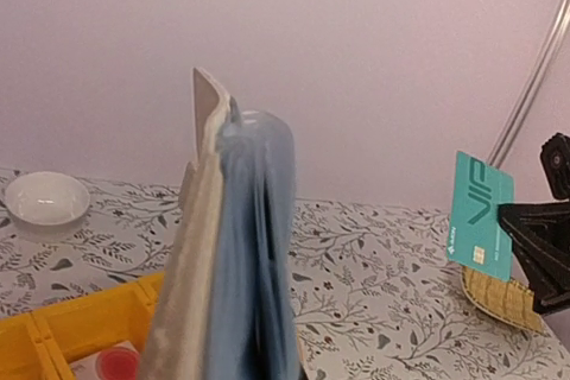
Q1. Where's the teal card at <479, 245> relative to the claw, left or right?
(A) right (B) left
A1. (A)

Q2. How far is the teal card at <479, 245> from where the picture was taken?
(A) 22.9 centimetres (B) 49.2 centimetres
A2. (A)

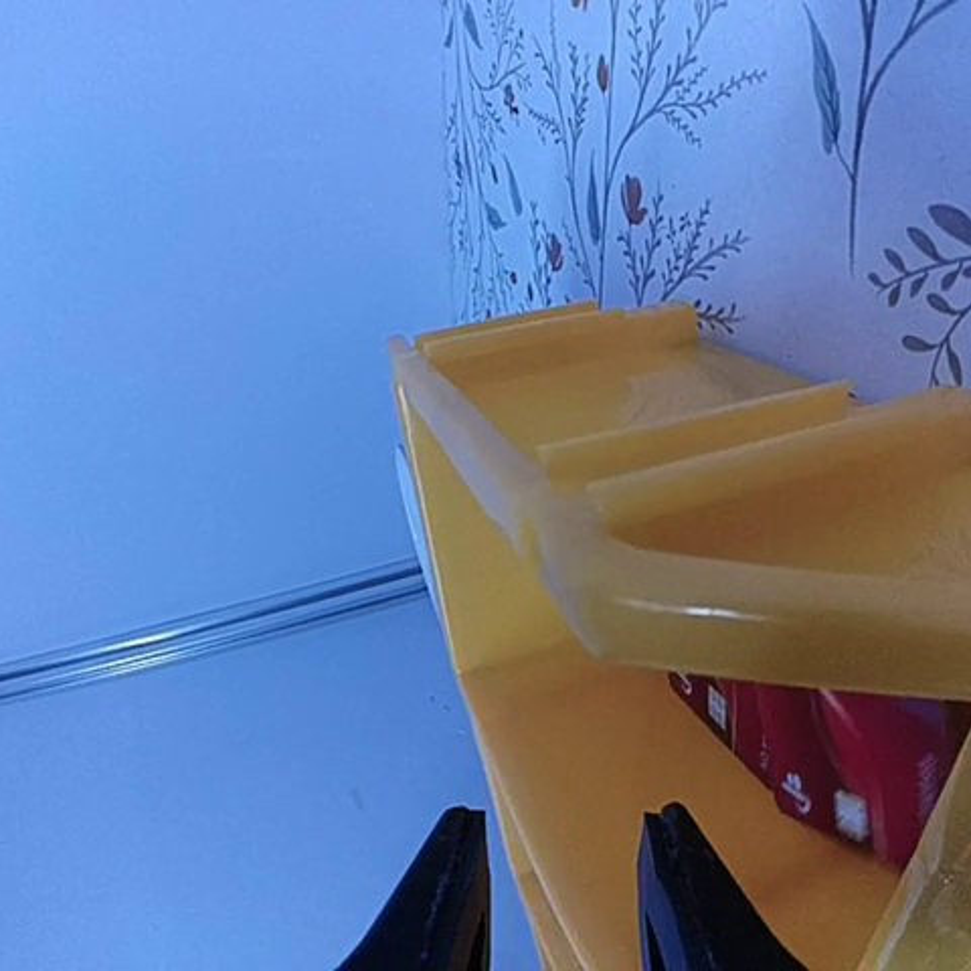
Q3. How far is the yellow bin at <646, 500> from where the picture was taken?
(A) 7.0 centimetres (B) 14.7 centimetres
A3. (A)

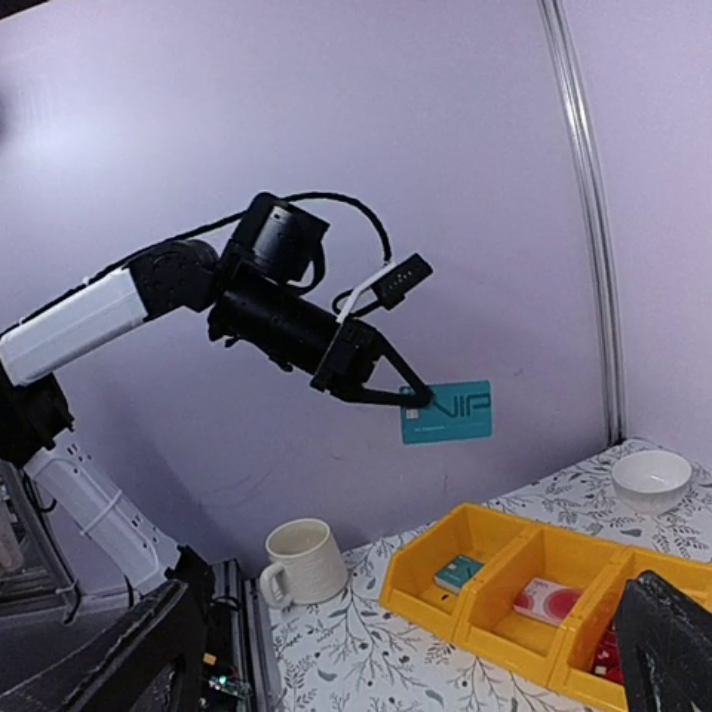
Q4. How far is the teal credit card from where the picture was taken?
(A) 10.2 centimetres (B) 46.3 centimetres (C) 21.8 centimetres
A4. (B)

